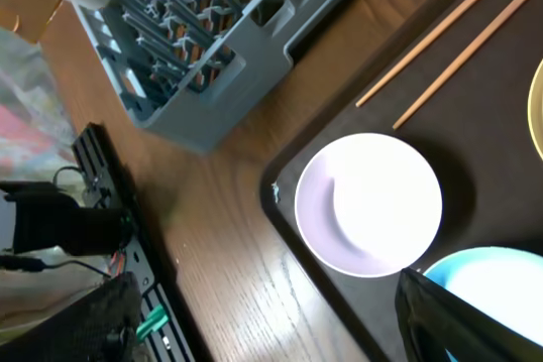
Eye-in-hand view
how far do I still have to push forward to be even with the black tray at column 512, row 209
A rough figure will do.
15 cm more.
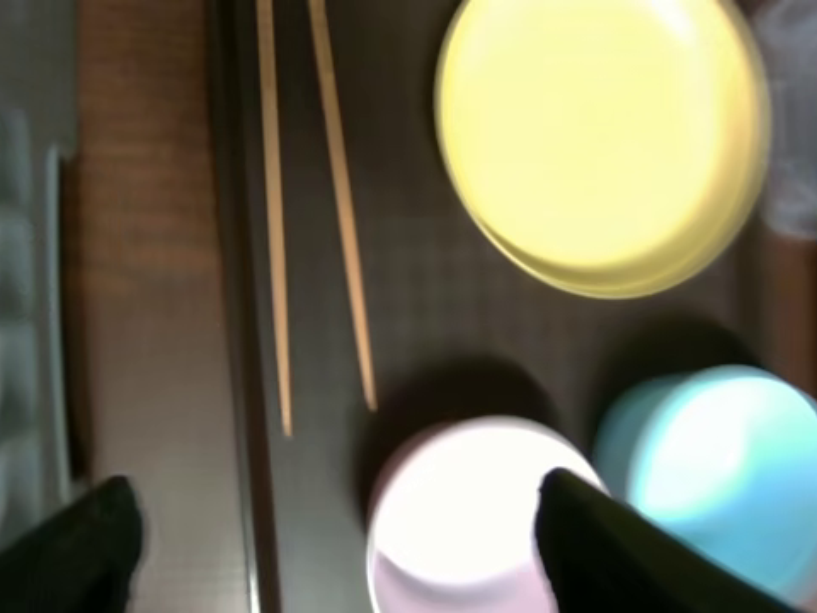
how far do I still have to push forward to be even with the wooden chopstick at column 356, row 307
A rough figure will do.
18 cm more.
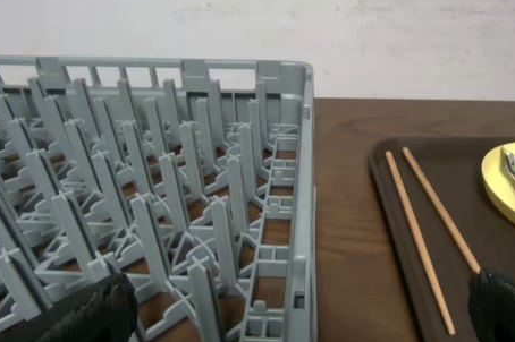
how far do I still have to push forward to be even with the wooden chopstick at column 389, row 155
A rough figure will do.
33 cm more.
